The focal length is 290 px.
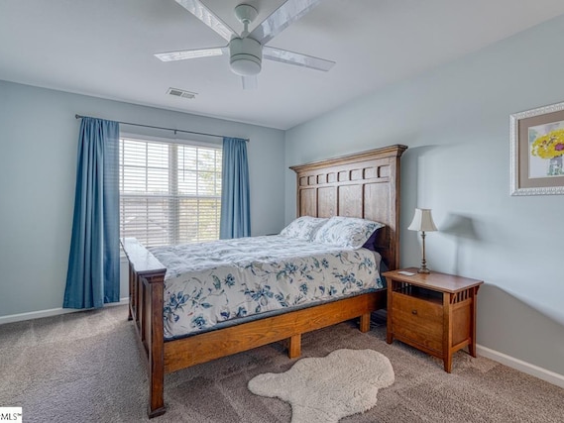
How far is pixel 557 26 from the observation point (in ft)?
6.53

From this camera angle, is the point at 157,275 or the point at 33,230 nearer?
the point at 157,275

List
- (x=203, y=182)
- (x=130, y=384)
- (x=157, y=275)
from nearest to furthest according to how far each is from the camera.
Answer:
(x=157, y=275), (x=130, y=384), (x=203, y=182)

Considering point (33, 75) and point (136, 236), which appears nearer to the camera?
point (33, 75)

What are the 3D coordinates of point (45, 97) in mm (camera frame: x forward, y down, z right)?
(3372, -1278, -2647)

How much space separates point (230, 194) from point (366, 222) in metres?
2.15

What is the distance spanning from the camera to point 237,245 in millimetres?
3190

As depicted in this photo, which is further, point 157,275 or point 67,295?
point 67,295

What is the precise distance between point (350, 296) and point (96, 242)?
294 cm

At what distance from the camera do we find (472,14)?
77.7 inches

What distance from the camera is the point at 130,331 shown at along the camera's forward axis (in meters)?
2.97

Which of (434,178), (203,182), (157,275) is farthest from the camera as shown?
(203,182)

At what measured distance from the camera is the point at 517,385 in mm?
1970

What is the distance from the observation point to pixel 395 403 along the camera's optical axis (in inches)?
71.1

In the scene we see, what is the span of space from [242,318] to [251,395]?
48 centimetres

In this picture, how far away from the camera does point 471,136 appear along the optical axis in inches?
97.4

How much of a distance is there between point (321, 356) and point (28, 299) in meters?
3.27

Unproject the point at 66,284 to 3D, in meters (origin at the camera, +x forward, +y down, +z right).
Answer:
(3.45, 0.84, -2.46)

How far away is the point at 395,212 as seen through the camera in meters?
2.99

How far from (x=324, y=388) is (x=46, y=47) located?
3.43 metres

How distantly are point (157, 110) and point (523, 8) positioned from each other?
153 inches

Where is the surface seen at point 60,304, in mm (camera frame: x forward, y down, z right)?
(3481, 1078, -2553)

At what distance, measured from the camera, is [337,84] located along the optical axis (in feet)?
10.4
